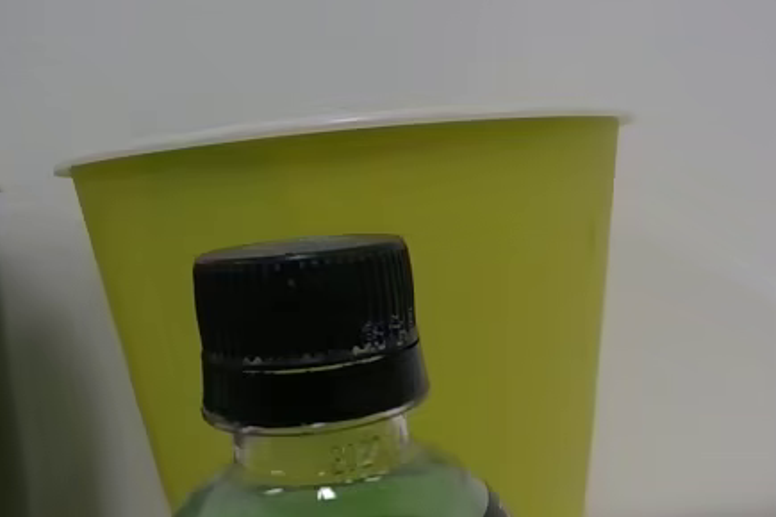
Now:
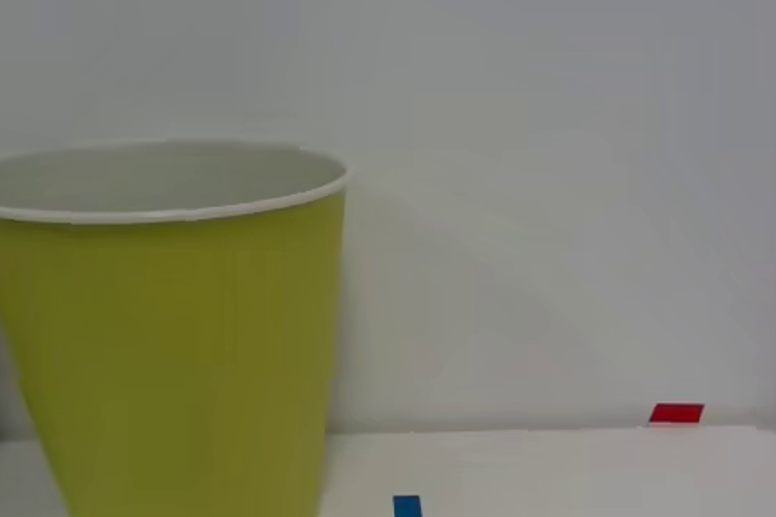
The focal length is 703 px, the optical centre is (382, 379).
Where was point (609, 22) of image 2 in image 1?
out of view
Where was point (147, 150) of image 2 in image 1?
hidden
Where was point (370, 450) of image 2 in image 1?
out of view
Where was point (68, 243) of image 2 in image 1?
[251, 188]
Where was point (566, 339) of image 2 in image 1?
out of view
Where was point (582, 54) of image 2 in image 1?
out of view
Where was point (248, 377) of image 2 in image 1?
[509, 414]
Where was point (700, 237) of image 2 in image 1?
out of view
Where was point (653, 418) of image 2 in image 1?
out of view
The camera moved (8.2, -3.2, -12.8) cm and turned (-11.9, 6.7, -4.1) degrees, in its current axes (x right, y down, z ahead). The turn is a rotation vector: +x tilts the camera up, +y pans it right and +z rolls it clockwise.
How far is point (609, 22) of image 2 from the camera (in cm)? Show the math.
In image 1: out of view, so can't triangulate
Depth ~ 44.2 cm
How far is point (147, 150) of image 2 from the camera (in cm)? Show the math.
In image 1: hidden, so can't triangulate
Depth ~ 45.4 cm
